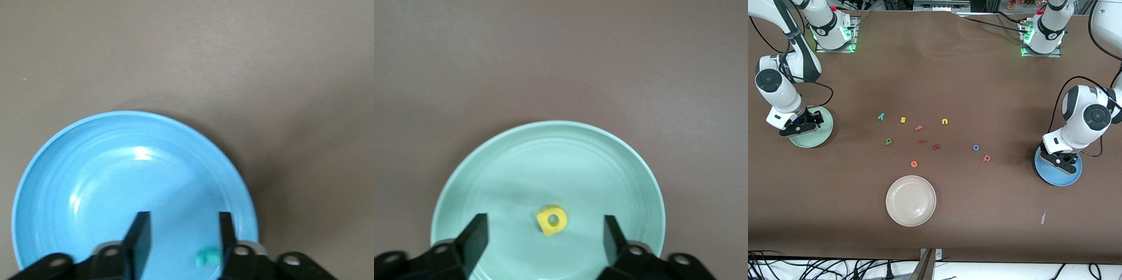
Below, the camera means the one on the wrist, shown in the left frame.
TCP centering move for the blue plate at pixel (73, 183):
left 9.9 cm / up 0.1 cm
